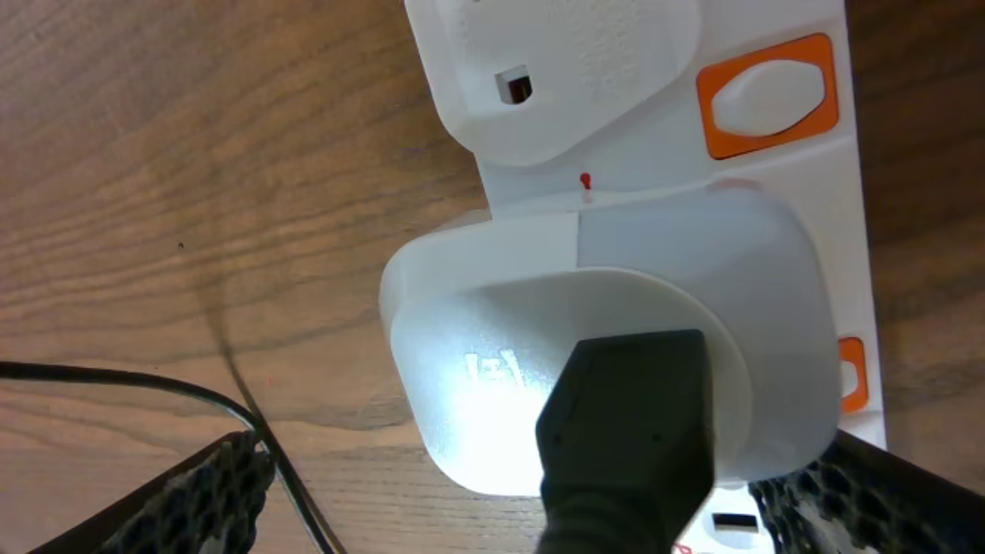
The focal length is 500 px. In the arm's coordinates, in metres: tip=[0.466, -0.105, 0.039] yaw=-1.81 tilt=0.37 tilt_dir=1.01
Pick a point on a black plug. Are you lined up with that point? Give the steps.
Black plug: pixel (624, 436)
Spot straight below the gripper: (486, 458)
Error right in the image ≈ 0.026 m
Error up in the image ≈ 0.035 m
Image right, in the arm's axes = (cos(yaw), sin(yaw)) = (cos(-1.81), sin(-1.81)) = (-0.237, -0.972)
Image up, in the arm's axes = (-sin(yaw), cos(yaw)) = (0.972, -0.237)
Move = error right · image right + error up · image up = 0.026 · (-0.237, -0.972) + 0.035 · (0.972, -0.237) = (0.028, -0.034) m
Target = tip + move = (0.466, -0.105) + (0.028, -0.034) = (0.494, -0.139) m
Distance to move = √(0.028² + (-0.034)²) = 0.044 m
Lined up (within 0.02 m)? 0.044 ≥ 0.02, so no
